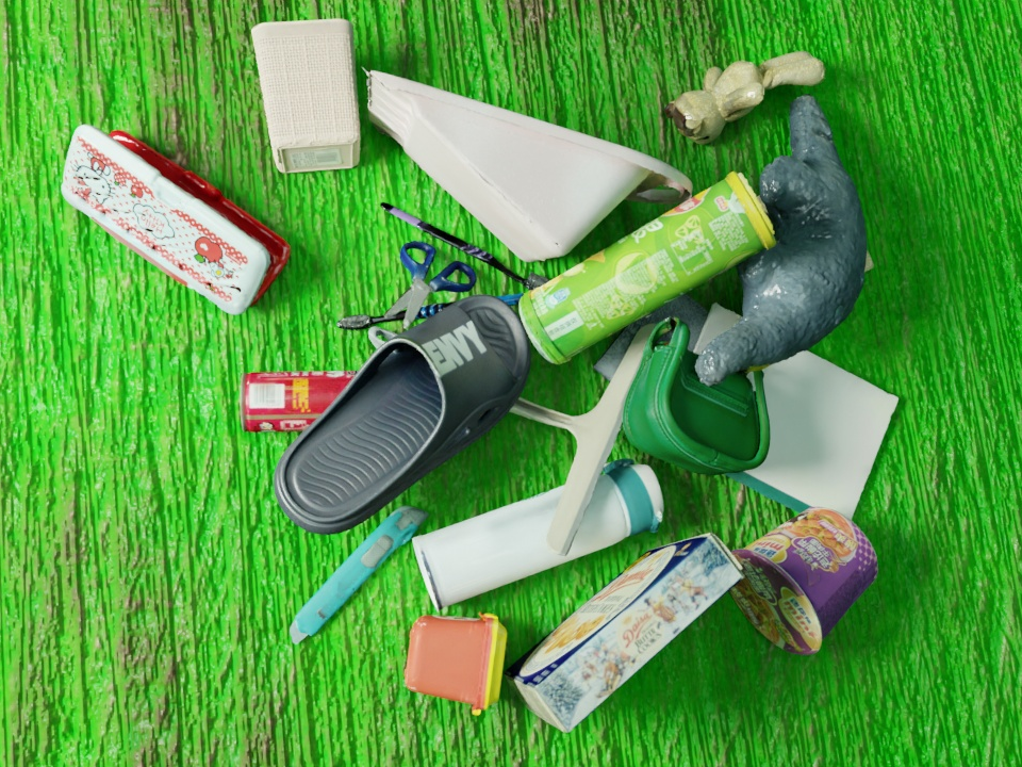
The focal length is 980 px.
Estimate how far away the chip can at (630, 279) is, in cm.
83.5
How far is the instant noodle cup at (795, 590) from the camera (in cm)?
87.6
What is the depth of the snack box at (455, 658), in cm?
82.7
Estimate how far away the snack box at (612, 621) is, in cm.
80.3
